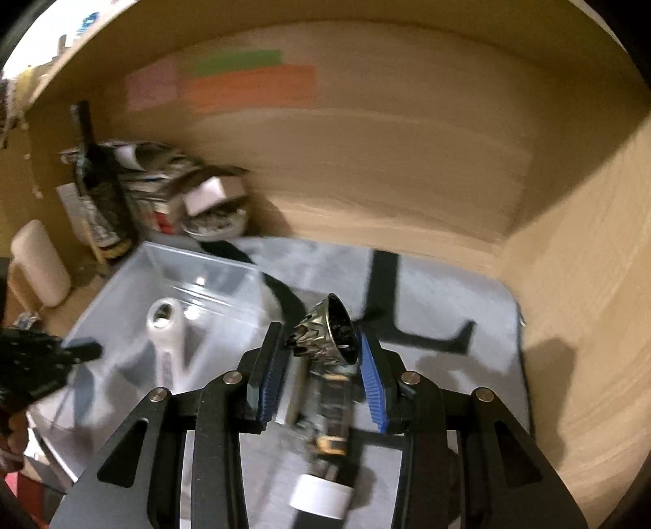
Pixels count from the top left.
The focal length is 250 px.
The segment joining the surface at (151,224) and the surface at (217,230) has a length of 12.9 centimeters.
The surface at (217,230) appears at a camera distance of 33.9 centimeters.
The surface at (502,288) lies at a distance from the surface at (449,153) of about 19.9 centimeters.
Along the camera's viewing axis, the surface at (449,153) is 27.9 centimeters out.
